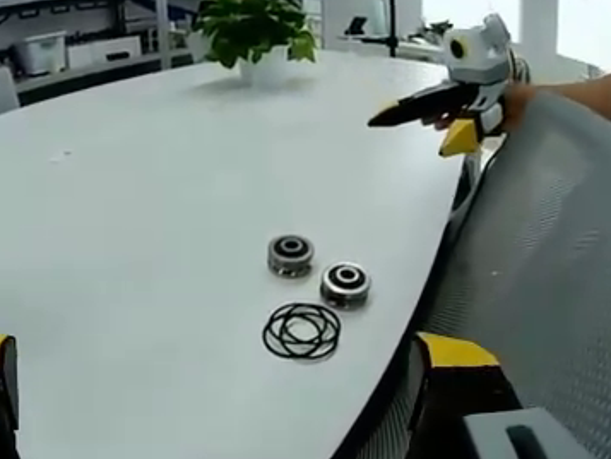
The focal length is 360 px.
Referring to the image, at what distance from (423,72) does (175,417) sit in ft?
5.25

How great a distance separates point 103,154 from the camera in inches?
20.89

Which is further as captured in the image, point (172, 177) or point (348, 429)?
point (172, 177)

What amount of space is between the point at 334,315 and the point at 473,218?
0.21m

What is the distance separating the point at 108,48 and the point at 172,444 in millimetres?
2774

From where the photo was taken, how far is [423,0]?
451.8 centimetres

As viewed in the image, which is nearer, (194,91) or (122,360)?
(122,360)

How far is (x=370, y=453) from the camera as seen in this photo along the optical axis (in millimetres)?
204

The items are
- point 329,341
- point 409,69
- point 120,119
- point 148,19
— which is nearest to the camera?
point 329,341

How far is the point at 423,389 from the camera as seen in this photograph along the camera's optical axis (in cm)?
9.0

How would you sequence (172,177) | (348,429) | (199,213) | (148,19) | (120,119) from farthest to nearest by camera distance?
(148,19) > (120,119) > (172,177) > (199,213) > (348,429)

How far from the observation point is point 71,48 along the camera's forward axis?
1882 millimetres

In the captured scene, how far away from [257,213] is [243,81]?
76.4 centimetres

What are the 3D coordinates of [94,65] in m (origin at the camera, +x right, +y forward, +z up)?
(-1.412, 1.980, 1.106)

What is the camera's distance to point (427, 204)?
44.5 centimetres

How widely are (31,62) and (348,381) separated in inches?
99.02

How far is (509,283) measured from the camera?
245 mm

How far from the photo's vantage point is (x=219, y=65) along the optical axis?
4.579ft

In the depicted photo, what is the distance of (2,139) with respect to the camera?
0.59 m

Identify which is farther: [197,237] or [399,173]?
[399,173]

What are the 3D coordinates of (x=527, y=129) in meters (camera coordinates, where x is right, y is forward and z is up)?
(0.254, 0.337, 0.096)

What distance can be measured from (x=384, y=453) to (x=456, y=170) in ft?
1.48

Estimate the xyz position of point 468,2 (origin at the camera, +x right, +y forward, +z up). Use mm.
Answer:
(2632, 4225, 3139)
